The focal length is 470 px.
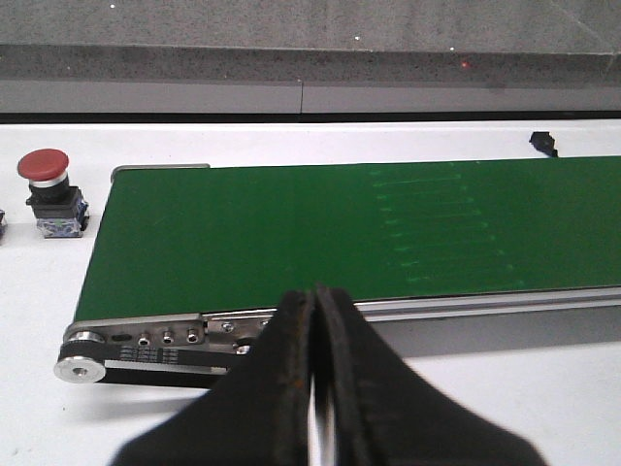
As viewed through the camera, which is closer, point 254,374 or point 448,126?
point 254,374

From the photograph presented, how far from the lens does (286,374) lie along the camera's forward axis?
77 mm

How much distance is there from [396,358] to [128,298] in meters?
0.26

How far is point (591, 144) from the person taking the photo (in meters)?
0.60

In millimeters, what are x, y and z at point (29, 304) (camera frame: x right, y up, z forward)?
(-222, -73, 378)

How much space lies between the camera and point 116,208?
367 mm

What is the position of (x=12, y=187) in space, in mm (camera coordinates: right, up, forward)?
(-298, 24, 478)

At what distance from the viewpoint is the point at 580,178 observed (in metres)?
0.43

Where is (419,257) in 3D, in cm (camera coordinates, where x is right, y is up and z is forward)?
(7.9, -3.4, 34.6)

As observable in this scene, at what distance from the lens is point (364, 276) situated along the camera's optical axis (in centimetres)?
33.0

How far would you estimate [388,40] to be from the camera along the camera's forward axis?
0.56 m

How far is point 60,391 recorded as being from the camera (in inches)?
12.85

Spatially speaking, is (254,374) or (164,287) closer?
(254,374)

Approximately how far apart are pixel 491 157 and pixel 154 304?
1.404 ft

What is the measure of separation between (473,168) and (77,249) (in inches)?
14.23

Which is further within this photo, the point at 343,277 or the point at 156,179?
the point at 156,179

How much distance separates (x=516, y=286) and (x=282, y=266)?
162 millimetres

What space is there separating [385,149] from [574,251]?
0.842 ft

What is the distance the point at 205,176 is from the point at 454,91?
357 millimetres

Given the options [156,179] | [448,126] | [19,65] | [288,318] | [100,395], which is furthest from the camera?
[448,126]

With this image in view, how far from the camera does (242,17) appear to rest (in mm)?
584

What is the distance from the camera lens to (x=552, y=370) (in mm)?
364

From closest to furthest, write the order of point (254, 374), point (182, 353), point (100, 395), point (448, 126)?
point (254, 374), point (182, 353), point (100, 395), point (448, 126)
